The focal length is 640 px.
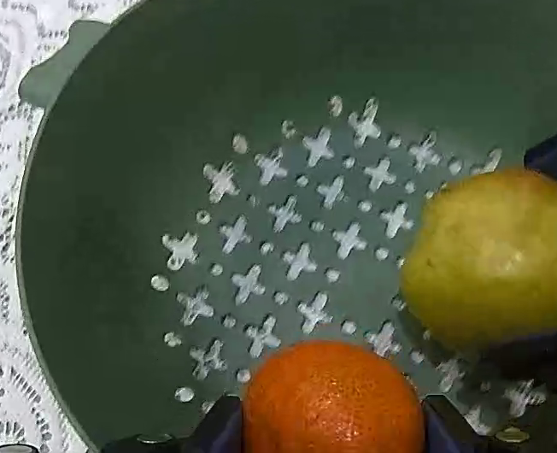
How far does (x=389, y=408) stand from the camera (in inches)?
5.23

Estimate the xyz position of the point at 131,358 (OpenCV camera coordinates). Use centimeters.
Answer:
(-4.4, 3.8, 18.3)

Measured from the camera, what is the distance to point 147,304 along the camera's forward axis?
0.212 metres

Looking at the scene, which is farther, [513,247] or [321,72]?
[321,72]

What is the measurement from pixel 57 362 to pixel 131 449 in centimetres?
5.1

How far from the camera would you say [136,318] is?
0.201m

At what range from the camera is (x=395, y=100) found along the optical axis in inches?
9.87

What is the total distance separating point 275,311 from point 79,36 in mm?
117

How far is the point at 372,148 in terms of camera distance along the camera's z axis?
0.841 feet

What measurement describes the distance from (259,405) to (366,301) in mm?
99

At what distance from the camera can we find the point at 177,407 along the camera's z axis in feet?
0.629

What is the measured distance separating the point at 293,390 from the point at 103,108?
0.341 feet

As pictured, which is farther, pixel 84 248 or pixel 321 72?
pixel 321 72

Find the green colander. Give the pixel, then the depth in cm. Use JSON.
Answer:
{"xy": [200, 49], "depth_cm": 20.7}

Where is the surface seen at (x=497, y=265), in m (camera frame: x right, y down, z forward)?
(0.063, 0.011, 0.176)

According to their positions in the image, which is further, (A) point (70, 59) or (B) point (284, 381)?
(A) point (70, 59)

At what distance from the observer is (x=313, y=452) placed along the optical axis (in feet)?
0.420

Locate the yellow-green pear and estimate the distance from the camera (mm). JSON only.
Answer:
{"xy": [507, 255], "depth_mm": 176}

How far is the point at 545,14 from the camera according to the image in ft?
0.645
